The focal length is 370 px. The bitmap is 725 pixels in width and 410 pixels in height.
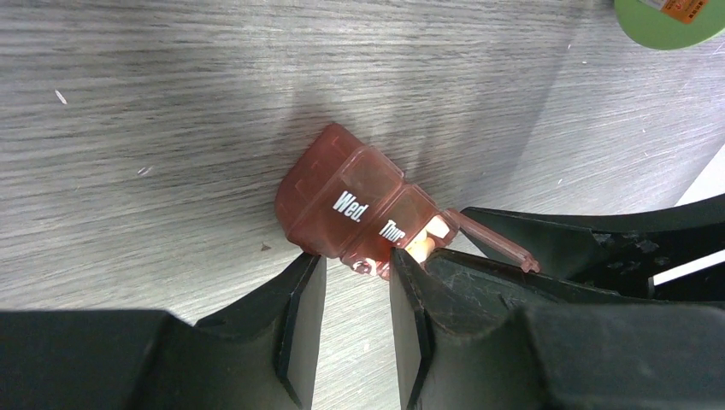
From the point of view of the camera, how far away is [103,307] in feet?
0.392

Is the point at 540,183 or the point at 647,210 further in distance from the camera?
the point at 647,210

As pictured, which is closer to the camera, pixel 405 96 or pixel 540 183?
pixel 405 96

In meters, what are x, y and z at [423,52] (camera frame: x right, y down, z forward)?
(0.022, -0.054, 0.130)

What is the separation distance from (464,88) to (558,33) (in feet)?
0.183

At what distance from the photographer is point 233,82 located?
0.333 ft

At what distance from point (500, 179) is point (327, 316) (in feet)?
0.403

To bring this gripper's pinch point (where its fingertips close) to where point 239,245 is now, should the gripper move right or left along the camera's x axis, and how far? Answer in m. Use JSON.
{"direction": "left", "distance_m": 0.042}

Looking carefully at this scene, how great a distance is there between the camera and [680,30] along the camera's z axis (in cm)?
15.2

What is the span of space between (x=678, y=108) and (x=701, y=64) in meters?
0.038

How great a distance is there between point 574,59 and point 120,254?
212 millimetres

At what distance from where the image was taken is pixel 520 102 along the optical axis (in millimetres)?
178

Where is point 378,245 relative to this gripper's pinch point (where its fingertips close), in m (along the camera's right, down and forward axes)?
(0.009, -0.003, -0.009)

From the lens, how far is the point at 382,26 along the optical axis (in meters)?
0.116

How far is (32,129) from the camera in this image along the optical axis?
84 millimetres

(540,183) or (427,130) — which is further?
(540,183)

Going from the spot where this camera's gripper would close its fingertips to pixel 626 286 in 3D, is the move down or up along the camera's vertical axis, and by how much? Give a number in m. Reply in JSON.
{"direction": "down", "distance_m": 0.020}

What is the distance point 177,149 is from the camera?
0.104 m

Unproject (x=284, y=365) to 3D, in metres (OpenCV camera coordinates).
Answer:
(-0.015, 0.030, 0.069)

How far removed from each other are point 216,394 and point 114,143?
0.077m

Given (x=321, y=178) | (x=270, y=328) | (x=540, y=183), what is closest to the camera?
(x=270, y=328)

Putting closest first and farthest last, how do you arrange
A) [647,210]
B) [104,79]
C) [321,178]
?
1. [104,79]
2. [321,178]
3. [647,210]

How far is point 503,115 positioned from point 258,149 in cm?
11.9

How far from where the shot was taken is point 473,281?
0.154 metres

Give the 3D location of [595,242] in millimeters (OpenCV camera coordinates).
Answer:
(108, 17, 170)

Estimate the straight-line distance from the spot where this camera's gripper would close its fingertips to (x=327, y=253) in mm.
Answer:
22

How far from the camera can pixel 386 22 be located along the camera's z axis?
11.6 centimetres
